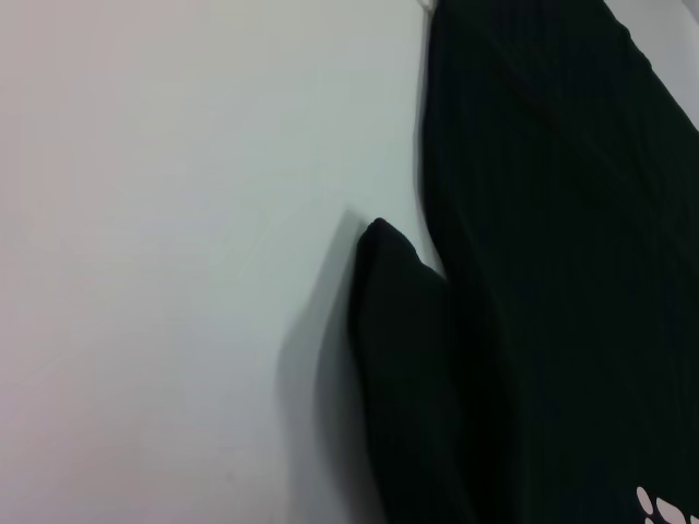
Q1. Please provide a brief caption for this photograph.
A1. Dark fabric on a pale surface

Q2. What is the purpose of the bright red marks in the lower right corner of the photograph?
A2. The marks in the lower right corner are white rather than red, and their purpose is not evident.

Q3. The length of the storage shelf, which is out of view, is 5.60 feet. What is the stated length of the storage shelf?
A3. The stated length of the storage shelf is 5.60 feet.

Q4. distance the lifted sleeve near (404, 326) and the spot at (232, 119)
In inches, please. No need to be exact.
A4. 4 inches.

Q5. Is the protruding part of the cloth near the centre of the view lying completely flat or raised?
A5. It appears to be raised, as it casts a shadow on the surface beside it.

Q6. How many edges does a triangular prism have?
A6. Nine edges

